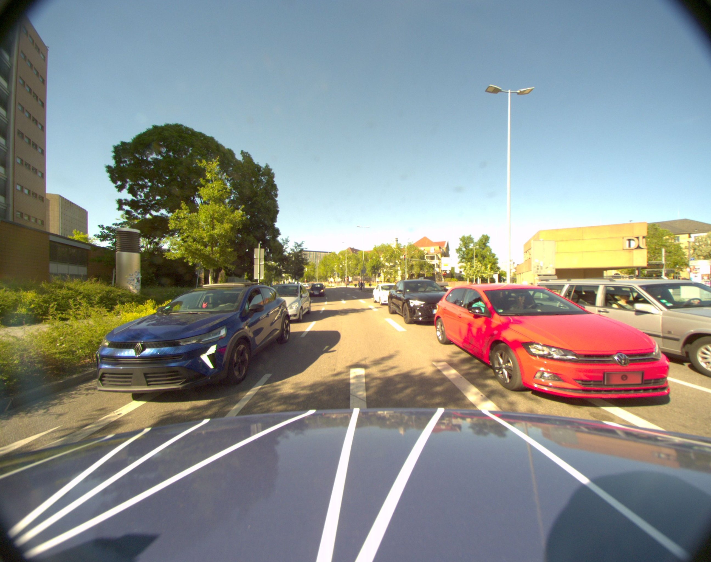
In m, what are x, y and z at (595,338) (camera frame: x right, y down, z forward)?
(3.01, 0.68, 3.15)

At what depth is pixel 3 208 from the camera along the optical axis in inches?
1211

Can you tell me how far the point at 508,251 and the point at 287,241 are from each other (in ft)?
54.0

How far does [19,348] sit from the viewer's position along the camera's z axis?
175 inches

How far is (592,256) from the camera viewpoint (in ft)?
92.2

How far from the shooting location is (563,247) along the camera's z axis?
2926 cm

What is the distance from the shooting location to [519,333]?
134 inches

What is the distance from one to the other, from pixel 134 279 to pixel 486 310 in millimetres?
16401

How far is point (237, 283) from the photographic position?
4422 cm

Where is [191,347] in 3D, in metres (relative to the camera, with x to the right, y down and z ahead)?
(-2.16, 0.83, 3.25)

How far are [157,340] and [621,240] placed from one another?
39.6 metres

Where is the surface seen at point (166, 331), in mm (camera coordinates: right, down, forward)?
(-2796, 699, 3668)

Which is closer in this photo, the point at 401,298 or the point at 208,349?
the point at 208,349

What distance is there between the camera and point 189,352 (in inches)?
126

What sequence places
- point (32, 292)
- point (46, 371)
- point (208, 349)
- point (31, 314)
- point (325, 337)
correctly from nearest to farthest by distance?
point (208, 349) → point (46, 371) → point (325, 337) → point (31, 314) → point (32, 292)

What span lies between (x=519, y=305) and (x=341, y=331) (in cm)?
571

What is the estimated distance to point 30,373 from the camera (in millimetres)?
3793

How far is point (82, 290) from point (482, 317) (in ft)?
50.2

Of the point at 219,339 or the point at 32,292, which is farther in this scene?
the point at 32,292

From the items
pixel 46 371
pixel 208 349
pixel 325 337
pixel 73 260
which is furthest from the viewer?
pixel 73 260

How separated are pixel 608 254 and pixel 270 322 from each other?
37.1 metres

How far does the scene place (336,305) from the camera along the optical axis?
61.7ft
